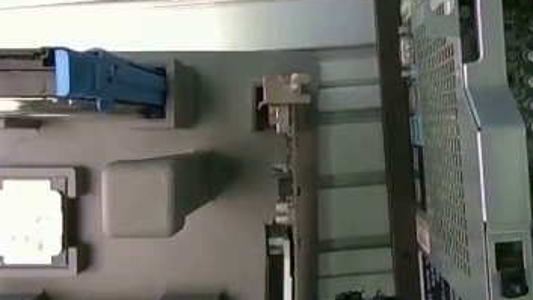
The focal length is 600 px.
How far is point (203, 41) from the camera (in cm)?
36.9
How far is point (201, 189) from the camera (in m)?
0.314
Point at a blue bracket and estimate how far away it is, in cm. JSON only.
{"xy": [98, 76], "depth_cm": 22.2}
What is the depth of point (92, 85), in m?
0.217
